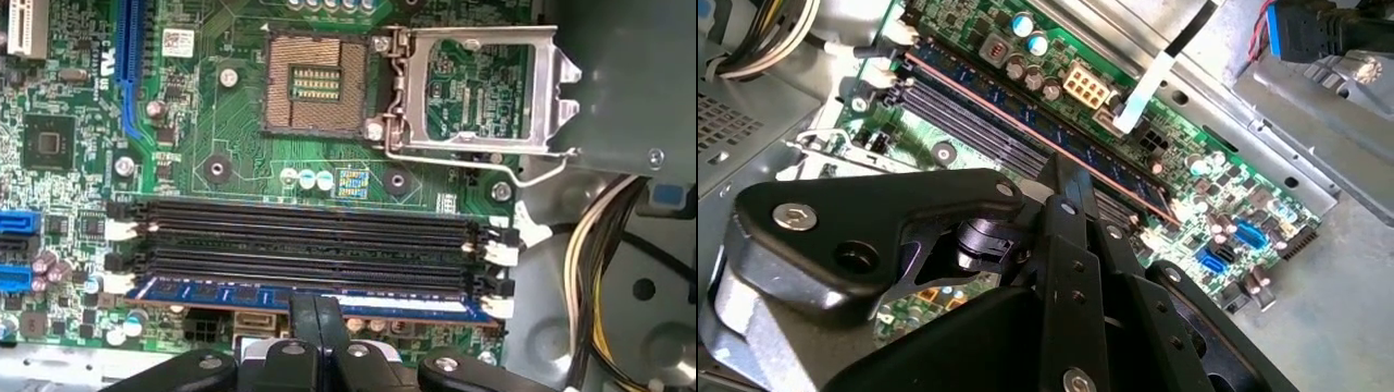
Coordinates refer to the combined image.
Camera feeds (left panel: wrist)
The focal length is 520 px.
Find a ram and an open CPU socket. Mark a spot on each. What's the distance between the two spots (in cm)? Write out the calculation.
Ram: pixel (261, 295), depth ≈ 20.0 cm
Open CPU socket: pixel (316, 81), depth ≈ 21.3 cm
Gap across the image ≈ 8.7 cm
Depth gap = 21.3 - 20.0 = 1.3 cm
Distance = √(gap across the image² + depth gap²) = √(8.7² + 1.3²) = 8.8 cm
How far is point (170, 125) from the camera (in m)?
0.217
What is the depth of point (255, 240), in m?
0.214
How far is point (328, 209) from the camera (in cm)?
21.4
